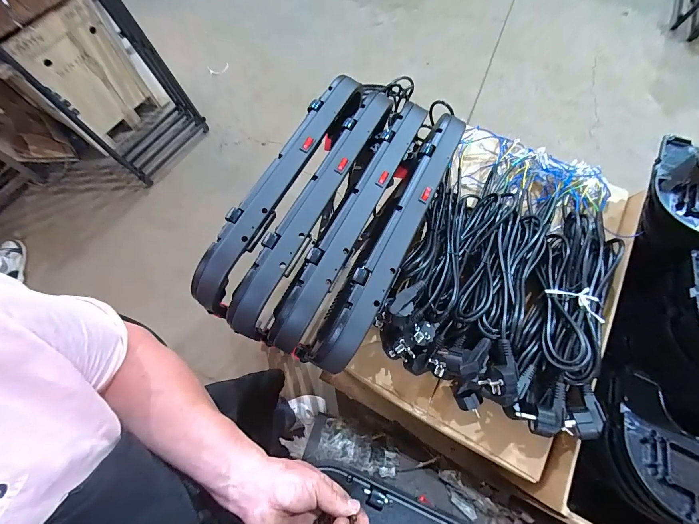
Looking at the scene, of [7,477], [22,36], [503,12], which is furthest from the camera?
[503,12]

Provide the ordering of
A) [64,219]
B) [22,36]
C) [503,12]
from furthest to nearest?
[503,12] > [64,219] > [22,36]

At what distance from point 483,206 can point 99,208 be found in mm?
1978

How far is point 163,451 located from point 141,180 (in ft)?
5.960

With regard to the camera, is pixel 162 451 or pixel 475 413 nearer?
pixel 162 451

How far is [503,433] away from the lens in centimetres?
45.4

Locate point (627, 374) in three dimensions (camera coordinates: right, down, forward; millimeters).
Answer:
(417, 169, 467)

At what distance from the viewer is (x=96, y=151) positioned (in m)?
1.801

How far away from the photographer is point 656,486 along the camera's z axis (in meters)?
0.390

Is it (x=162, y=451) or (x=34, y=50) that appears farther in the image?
(x=34, y=50)

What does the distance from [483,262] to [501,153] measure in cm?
25.8

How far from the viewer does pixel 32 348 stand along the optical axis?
0.220 metres

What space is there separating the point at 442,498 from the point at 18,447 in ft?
1.681

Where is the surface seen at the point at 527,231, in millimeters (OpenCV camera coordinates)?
(308, -52, 539)

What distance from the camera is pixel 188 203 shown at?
5.418 feet

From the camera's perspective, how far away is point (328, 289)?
42.4 centimetres

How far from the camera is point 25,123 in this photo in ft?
5.890

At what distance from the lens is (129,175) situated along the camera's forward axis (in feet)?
5.745

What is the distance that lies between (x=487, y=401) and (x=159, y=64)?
209.4cm

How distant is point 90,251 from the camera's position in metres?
1.588

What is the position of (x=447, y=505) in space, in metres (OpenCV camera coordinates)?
(0.149, 0.369, 0.471)

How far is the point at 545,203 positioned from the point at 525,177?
0.062 m
